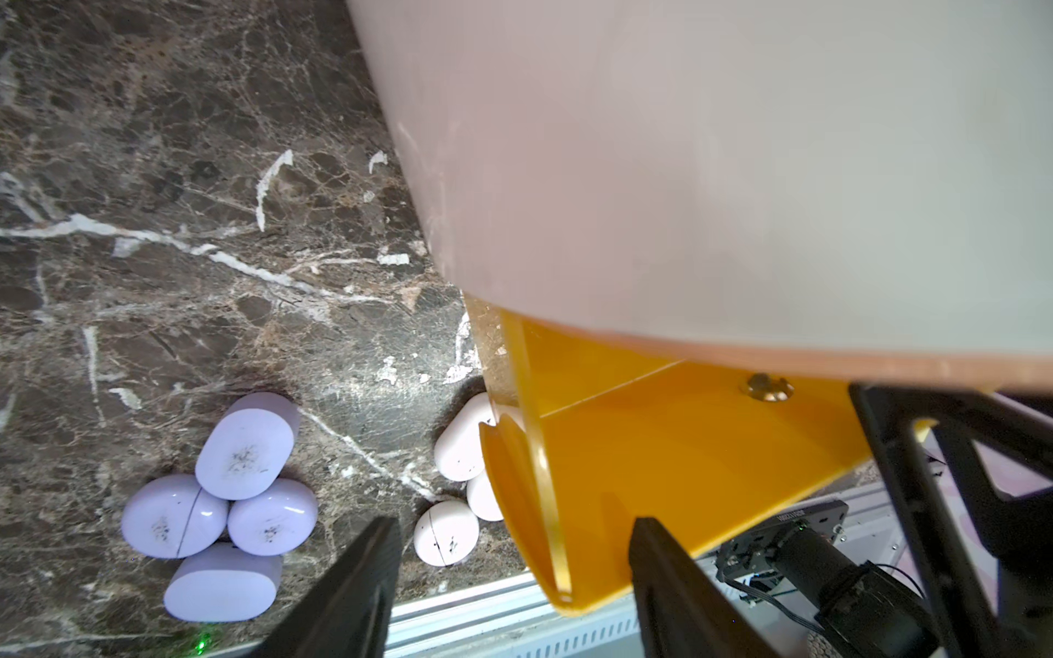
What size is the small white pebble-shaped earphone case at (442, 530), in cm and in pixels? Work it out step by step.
Real size ≈ 4.7 cm
Edge pixels: (427, 511), (465, 557)
Size in pixels = √((465 − 427)² + (557 − 511)²) = 60 px
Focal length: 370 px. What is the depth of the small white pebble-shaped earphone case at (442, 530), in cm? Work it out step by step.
Depth = focal length × real size / size in pixels = 370 × 4.7 / 60 = 29.0 cm
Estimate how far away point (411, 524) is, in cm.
28.8
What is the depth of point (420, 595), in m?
0.314
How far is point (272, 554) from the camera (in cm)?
23.9
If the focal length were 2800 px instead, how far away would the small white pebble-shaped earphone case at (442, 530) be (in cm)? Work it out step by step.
Depth = focal length × real size / size in pixels = 2800 × 4.7 / 60 = 219.3 cm
